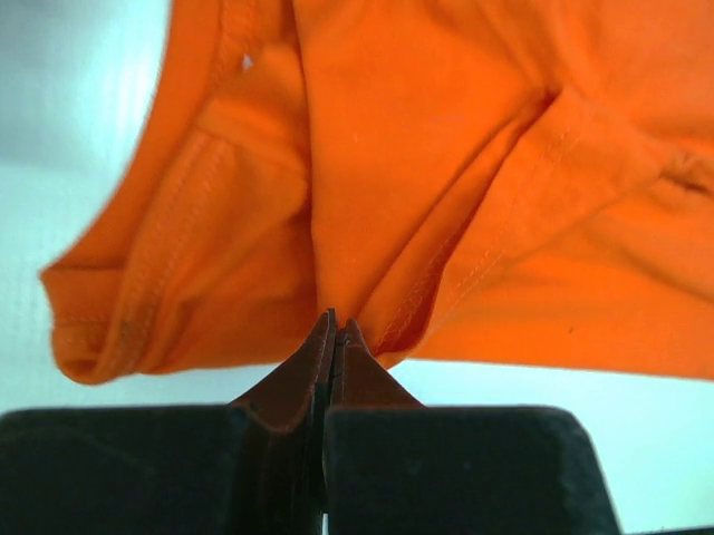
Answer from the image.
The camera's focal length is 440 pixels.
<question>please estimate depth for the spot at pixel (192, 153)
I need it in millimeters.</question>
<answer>147 mm.</answer>
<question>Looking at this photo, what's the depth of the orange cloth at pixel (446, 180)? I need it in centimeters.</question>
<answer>17.9 cm.</answer>
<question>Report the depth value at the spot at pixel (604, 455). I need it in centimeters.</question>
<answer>26.7 cm.</answer>
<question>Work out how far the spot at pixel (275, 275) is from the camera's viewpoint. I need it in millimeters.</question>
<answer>170 mm.</answer>
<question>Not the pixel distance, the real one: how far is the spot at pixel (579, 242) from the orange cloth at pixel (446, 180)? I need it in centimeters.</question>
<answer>8.2 cm.</answer>
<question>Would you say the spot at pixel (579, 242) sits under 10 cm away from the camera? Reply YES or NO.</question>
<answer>NO.</answer>
